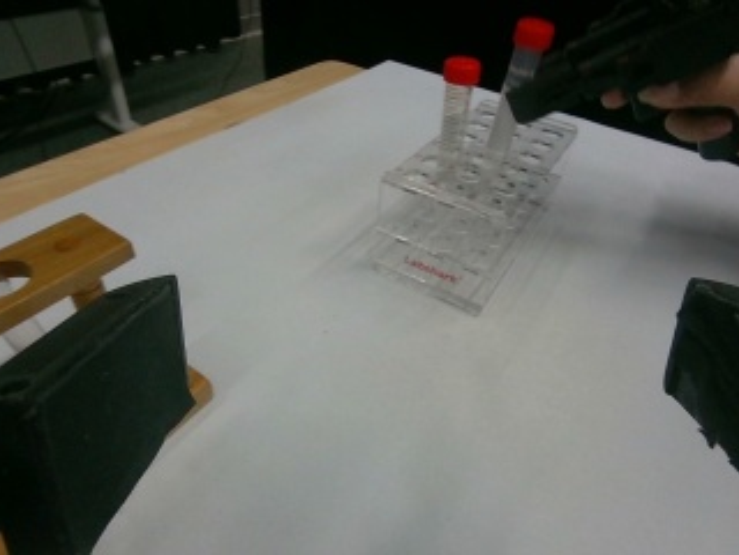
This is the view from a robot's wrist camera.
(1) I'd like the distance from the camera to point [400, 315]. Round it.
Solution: approximately 31 cm
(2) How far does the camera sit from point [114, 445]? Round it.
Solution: approximately 7 cm
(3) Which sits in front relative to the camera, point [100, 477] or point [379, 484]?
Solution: point [100, 477]
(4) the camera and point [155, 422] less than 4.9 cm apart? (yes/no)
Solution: no
